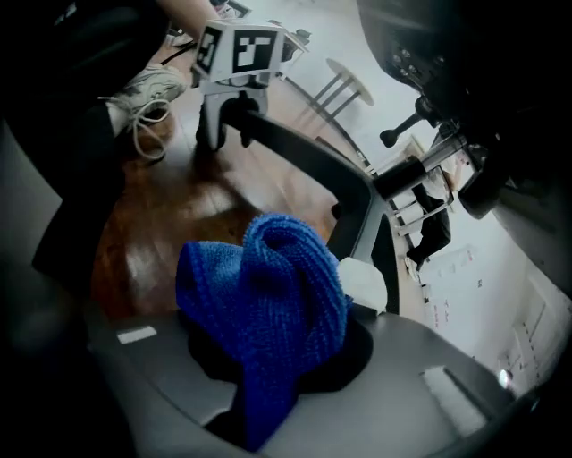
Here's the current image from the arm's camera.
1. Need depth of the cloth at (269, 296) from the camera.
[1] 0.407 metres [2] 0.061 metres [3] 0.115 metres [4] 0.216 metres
2
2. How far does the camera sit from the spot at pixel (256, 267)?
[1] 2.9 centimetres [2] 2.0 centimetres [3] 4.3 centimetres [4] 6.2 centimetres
4
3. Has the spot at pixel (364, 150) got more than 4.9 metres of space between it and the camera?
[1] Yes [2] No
2
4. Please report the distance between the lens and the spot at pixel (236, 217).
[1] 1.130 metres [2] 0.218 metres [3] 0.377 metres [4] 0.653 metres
2
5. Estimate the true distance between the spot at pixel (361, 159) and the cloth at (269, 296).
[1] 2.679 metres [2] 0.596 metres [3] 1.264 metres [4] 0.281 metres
1
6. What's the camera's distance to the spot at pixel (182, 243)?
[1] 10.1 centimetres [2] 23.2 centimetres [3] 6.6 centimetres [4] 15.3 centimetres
4
